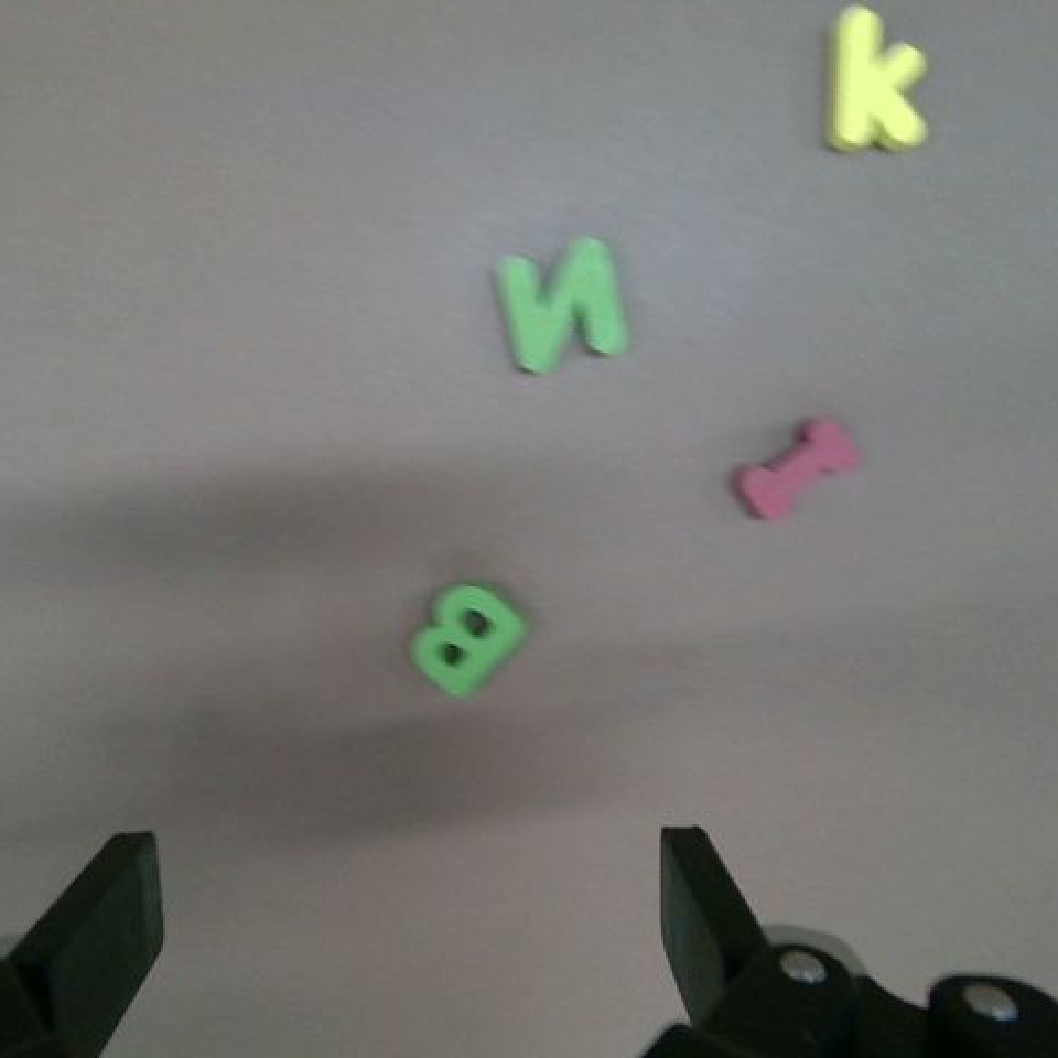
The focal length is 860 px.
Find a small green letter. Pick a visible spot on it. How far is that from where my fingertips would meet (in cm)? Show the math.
Where the fingertips would meet: at (410, 843), depth ≈ 16.4 cm
Small green letter: at (474, 633), depth ≈ 25.5 cm
Forward = object depth − fingertip depth = 25.5 − 16.4 = 9.1 cm
Right of the fingertips ≈ 1.3 cm
Down from the fingertips ≈ -3.0 cm
Total distance = √(forward² + right² + down²) = √(9.1² + 1.3² + (-3.0)²) = 9.7 cm
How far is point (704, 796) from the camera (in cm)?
26.8
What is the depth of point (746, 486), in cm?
24.4
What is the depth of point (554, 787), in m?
0.267
